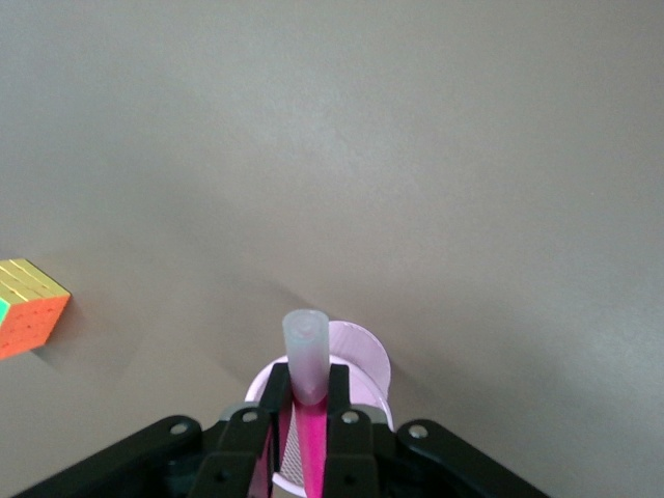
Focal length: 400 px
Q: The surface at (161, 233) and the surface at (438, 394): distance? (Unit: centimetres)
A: 26.6 centimetres
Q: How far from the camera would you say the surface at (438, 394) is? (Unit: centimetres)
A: 31.6 centimetres
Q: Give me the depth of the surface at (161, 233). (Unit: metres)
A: 0.347 metres
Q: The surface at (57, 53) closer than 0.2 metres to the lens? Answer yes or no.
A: no
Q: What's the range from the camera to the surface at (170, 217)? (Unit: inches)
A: 13.6 inches
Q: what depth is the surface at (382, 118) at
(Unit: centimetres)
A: 31.1 centimetres
